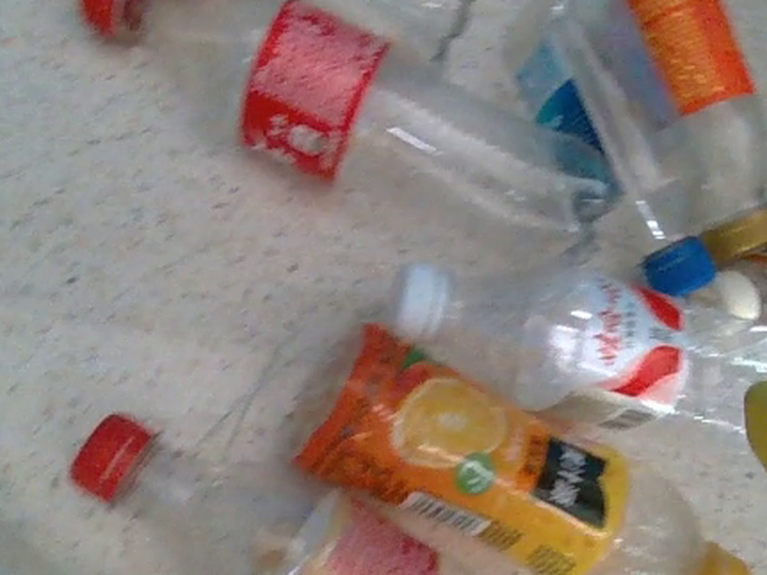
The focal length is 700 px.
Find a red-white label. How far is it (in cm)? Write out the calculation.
Location: (315, 64)
Edges: (278, 157), (336, 18)
Apparent span = √((336 − 278)² + (157 − 18)²) = 151 px
Actual span ≈ 6.0 cm
Distance from the camera = focal length × actual span ÷ apparent span = 700 × 6.0 ÷ 151 = 27.8 cm
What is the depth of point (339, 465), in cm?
25.9
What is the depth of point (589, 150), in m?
0.300
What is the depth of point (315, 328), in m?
0.309
